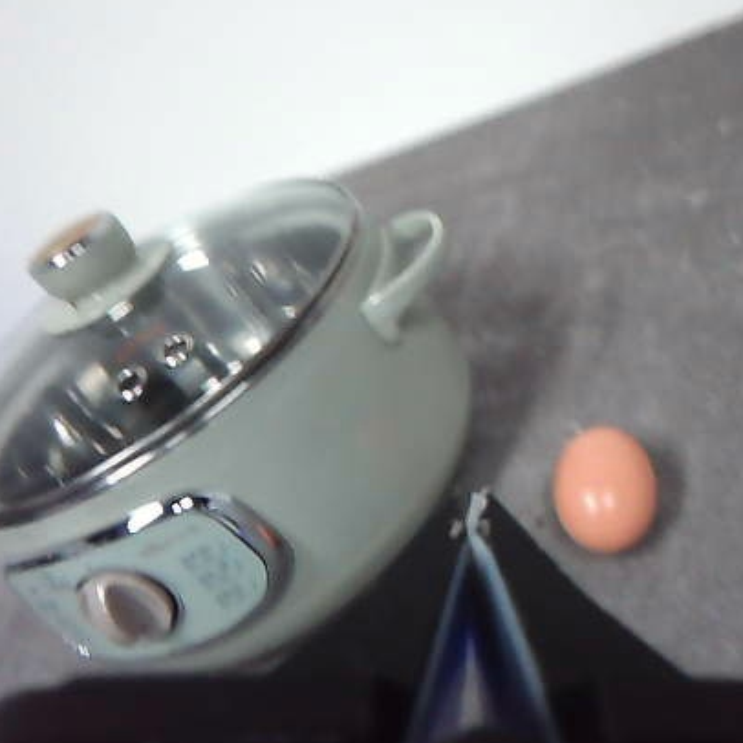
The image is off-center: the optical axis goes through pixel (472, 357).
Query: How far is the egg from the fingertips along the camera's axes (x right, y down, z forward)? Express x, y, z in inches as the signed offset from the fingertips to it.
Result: [2.2, 1.0, 8.0]
